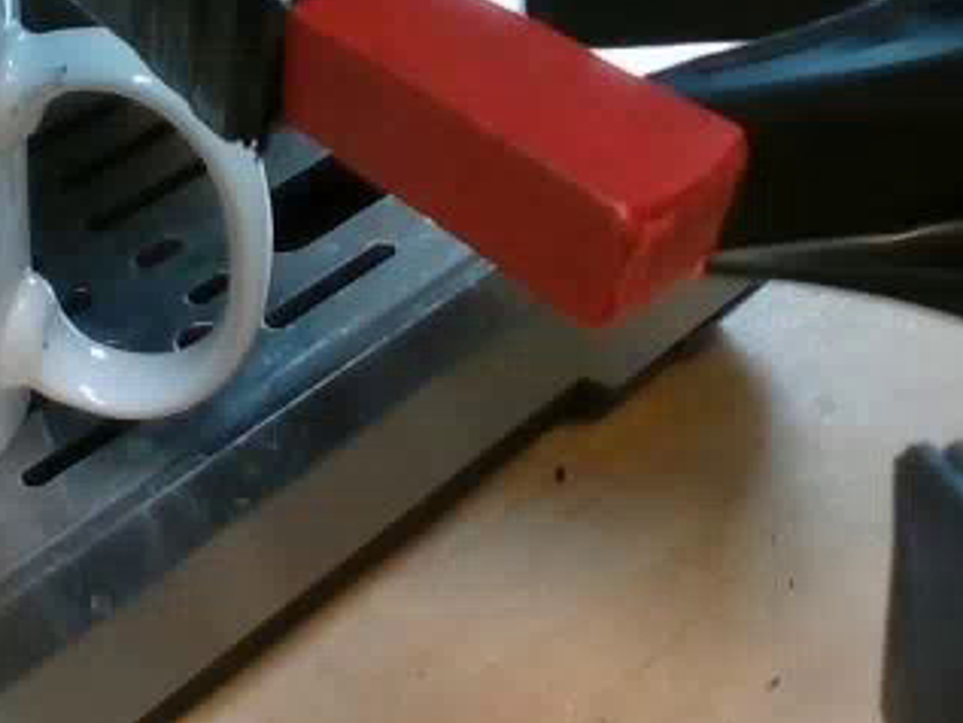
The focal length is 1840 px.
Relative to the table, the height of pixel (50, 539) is 6 centimeters.
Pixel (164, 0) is 19 centimeters above the table.
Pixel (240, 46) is 19 centimeters above the table.
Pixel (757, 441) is 0 centimeters above the table.
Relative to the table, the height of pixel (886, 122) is 16 centimeters.
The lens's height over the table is 30 centimeters.
